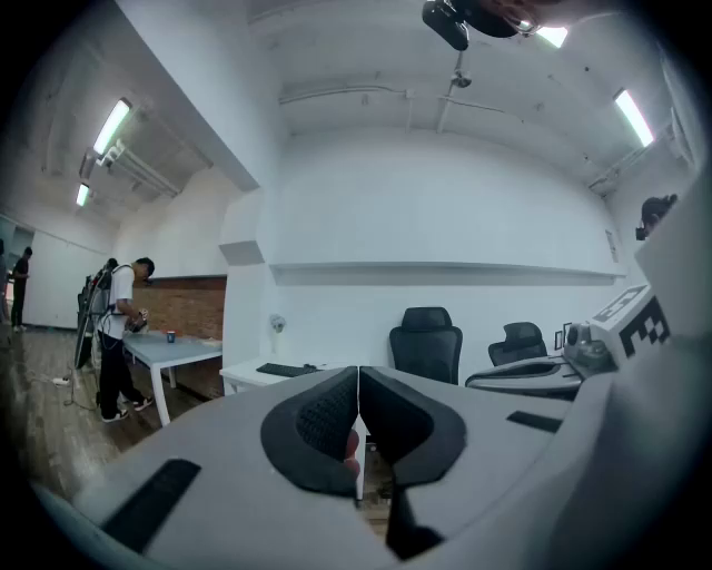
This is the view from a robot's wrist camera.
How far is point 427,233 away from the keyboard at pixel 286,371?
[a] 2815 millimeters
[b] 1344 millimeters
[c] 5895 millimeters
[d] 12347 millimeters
[b]
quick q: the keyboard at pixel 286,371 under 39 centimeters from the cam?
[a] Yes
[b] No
[b]
